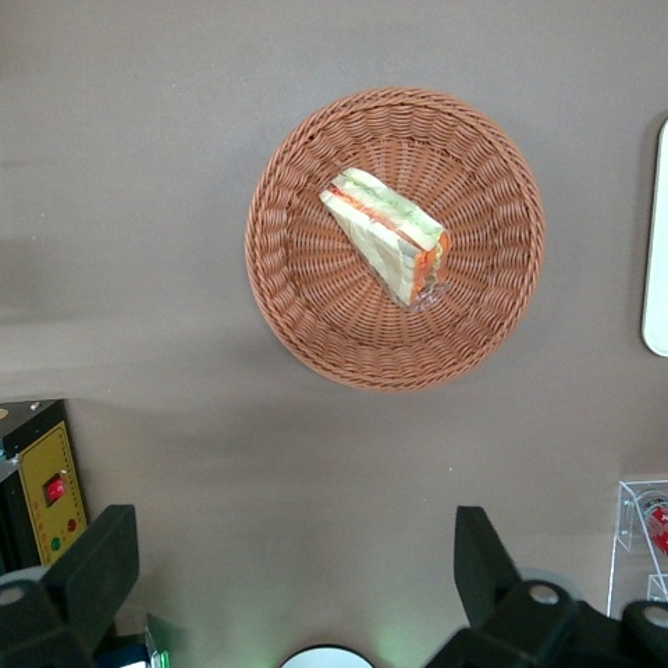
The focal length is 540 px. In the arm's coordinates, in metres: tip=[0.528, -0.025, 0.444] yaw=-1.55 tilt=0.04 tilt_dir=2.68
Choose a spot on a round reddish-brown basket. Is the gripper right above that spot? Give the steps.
Round reddish-brown basket: at (311, 319)
Going straight down, the gripper lands at: (334, 310)
Offset right in the picture ≈ -0.024 m
Offset up in the picture ≈ -0.008 m
Picture right, in the arm's axes = (cos(yaw), sin(yaw)) = (cos(-1.55), sin(-1.55)) = (0.021, -1.000)
Picture up, in the arm's axes = (-sin(yaw), cos(yaw)) = (1.000, 0.021)
Move = offset right × picture right + offset up × picture up = -0.024 × (0.021, -1.000) + (-0.008) × (1.000, 0.021) = (-0.009, 0.024) m
Goal = tip + move = (0.528, -0.025) + (-0.009, 0.024) = (0.519, -0.001) m
Distance to move = √((-0.009)² + 0.024²) = 0.026 m
Lined up (within 0.02 m)? 0.026 ≥ 0.02, so no
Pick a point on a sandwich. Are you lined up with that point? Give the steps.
Sandwich: at (384, 233)
Going straight down, the gripper lands at: (334, 310)
Offset right in the picture ≈ 0.049 m
Offset up in the picture ≈ 0.081 m
Picture right, in the arm's axes = (cos(yaw), sin(yaw)) = (cos(-1.55), sin(-1.55)) = (0.021, -1.000)
Picture up, in the arm's axes = (-sin(yaw), cos(yaw)) = (1.000, 0.021)
Move = offset right × picture right + offset up × picture up = 0.049 × (0.021, -1.000) + 0.081 × (1.000, 0.021) = (0.082, -0.047) m
Goal = tip + move = (0.528, -0.025) + (0.082, -0.047) = (0.610, -0.072) m
Distance to move = √(0.082² + (-0.047)²) = 0.095 m
Lined up (within 0.02 m)? 0.095 ≥ 0.02, so no
